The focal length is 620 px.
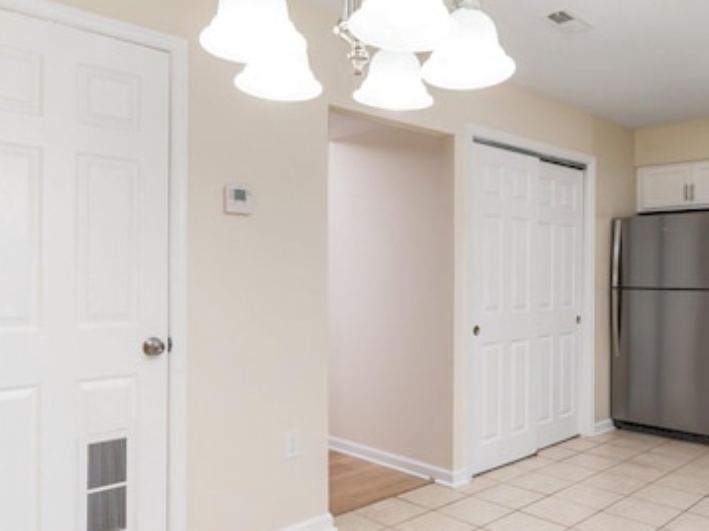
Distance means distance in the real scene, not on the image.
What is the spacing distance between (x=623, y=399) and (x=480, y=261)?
6.32ft

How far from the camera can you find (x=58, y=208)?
222cm

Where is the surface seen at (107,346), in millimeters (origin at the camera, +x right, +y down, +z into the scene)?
(-882, 294, 2314)

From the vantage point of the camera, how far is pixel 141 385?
2.38 m

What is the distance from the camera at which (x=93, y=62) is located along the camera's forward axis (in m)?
2.31

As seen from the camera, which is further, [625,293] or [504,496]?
[625,293]

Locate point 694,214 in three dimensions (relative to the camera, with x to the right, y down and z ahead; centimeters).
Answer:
(243, -37, 429)

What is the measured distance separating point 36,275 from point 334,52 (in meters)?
1.65

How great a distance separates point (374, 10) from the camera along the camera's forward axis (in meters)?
1.08

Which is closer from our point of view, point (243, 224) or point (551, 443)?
point (243, 224)

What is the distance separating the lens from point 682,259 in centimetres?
433

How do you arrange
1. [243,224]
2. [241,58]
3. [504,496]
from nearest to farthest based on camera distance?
[241,58], [243,224], [504,496]

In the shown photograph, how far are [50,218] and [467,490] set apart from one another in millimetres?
2565

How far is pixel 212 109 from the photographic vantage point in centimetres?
258

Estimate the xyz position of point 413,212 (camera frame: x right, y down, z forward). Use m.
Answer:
(0.37, -0.33, 3.84)

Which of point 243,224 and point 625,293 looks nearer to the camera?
point 243,224

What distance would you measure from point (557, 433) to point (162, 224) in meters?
3.24

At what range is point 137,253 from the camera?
7.82 ft

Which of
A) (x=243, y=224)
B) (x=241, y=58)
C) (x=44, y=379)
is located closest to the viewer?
(x=241, y=58)

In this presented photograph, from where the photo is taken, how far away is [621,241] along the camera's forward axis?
4696 millimetres

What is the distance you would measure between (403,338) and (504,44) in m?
1.81

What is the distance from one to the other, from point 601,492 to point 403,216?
199 centimetres

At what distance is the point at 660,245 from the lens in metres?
4.46
